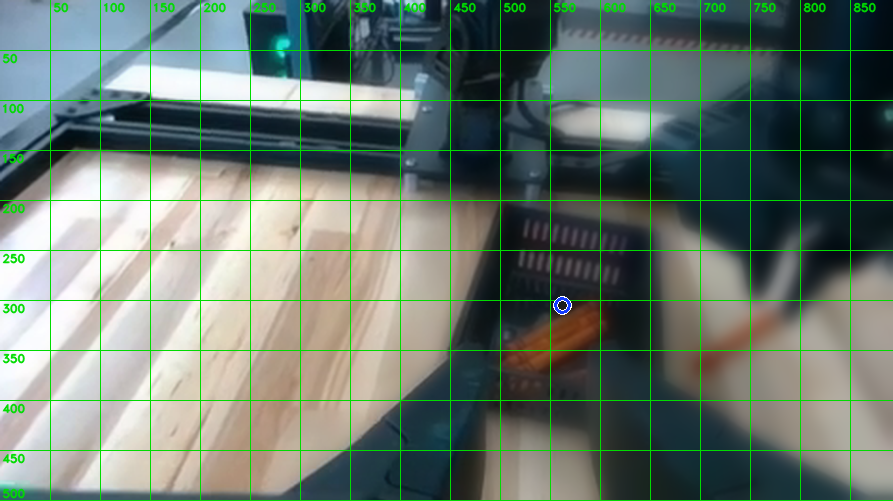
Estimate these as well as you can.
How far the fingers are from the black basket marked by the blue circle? The distance separating the black basket marked by the blue circle from the fingertips is 12.6 inches.
